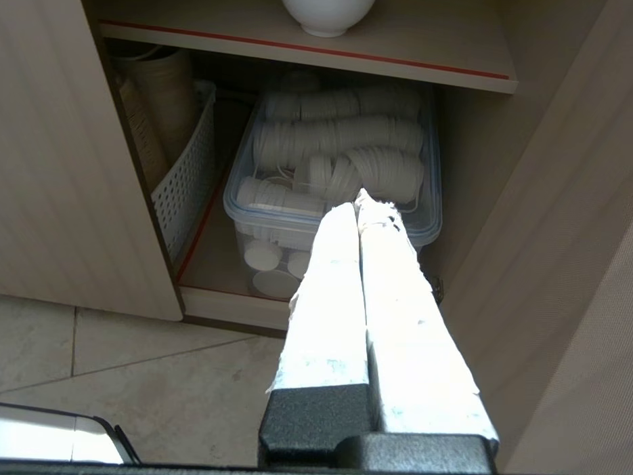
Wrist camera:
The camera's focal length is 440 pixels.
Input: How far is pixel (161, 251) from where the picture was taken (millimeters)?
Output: Pixel (161, 251) sits about 604 millimeters away.
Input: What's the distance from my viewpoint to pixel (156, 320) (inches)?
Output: Somewhere near 32.2 inches.
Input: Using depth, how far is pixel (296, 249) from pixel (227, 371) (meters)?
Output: Around 0.264 meters.
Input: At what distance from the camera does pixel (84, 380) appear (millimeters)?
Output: Maybe 736 millimeters.
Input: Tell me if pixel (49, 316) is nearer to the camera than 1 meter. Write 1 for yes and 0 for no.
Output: 1
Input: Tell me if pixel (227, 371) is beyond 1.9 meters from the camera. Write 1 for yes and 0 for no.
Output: 0
